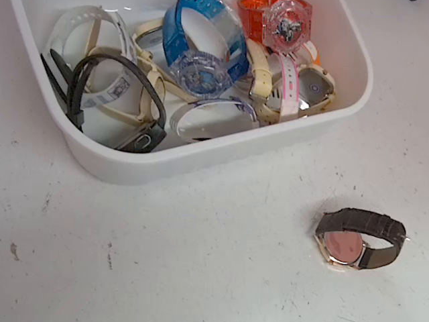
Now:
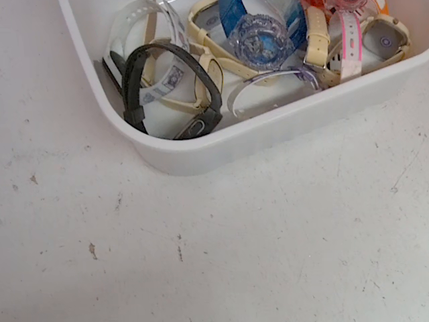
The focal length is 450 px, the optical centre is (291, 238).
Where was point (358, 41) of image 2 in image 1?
[295, 84]
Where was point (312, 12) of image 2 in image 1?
[253, 47]
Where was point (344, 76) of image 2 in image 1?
[283, 115]
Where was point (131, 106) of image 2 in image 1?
[73, 108]
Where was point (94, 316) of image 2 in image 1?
[13, 319]
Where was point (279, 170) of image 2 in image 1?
[212, 190]
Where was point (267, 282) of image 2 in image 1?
[195, 295]
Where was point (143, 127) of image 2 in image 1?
[83, 131]
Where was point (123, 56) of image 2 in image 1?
[68, 57]
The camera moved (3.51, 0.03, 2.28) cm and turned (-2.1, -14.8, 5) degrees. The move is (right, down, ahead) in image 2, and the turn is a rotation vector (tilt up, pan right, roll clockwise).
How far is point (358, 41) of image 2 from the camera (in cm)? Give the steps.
Same point in image 1: (295, 84)
Lens distortion: small, but non-square pixels can throw off triangulation
Depth ≈ 32.1 cm
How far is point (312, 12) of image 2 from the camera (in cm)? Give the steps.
Same point in image 1: (253, 47)
Lens distortion: small, but non-square pixels can throw off triangulation
Depth ≈ 33.0 cm
